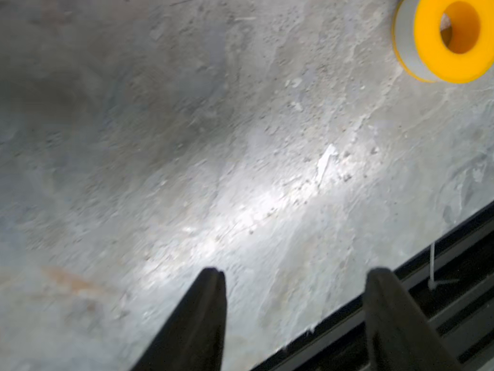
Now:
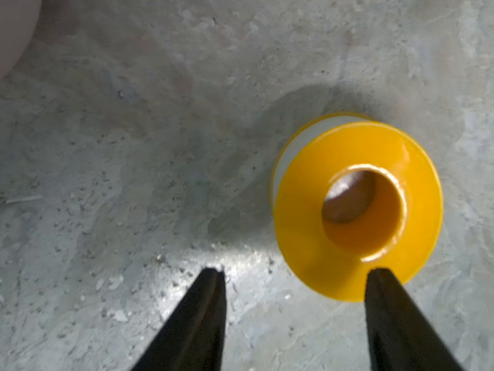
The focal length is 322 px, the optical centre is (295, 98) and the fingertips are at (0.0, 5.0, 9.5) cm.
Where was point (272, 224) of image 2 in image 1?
[393, 49]
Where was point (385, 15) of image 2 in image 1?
out of view
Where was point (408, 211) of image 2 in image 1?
[486, 28]
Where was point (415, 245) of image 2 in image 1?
[488, 51]
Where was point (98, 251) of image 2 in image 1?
[288, 60]
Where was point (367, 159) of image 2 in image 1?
out of view
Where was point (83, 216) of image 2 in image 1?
[280, 34]
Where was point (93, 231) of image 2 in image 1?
[285, 45]
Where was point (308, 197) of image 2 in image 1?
[433, 13]
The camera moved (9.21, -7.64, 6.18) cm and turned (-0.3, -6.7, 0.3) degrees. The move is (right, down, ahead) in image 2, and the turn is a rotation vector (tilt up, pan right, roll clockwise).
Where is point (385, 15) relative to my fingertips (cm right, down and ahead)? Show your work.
Same point in image 1: out of view, so can't triangulate
Depth ~ 12.8 cm
Right of the camera ~ 3.6 cm
Down from the camera ~ -3.1 cm
From the fingertips = (right, down, depth) - fingertips = (3.6, -3.1, 12.8) - (0.0, 5.0, 9.5) = (3.6, -8.1, 3.3) cm
Between the fingers? no
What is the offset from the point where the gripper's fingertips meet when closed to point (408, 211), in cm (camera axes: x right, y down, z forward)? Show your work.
Same point in image 1: (486, 28)
Lens distortion: small
Corrected for the turn = (486, 28) rotated by (0.3, 6.7, -0.3) degrees = (541, 19)
Disparity in y = 19 - 211 = -192 px
Pixels from centre = 19 - 98 = -79 px
Depth = (focal length * move down - pixels from centre * move ahead) / disparity = (322 * (-7.64) - (-79) * 6.18) / (-192) = (-2460.08 - (-488.22)) / (-192) = -1971.86 / (-192) = 10.3 cm
Right of the camera ~ 3.6 cm
Down from the camera ~ 3.4 cm
From the fingertips = (right, down, depth) - fingertips = (3.6, 3.4, 10.3) - (0.0, 5.0, 9.5) = (3.6, -1.6, 0.8) cm
Between the fingers? maybe
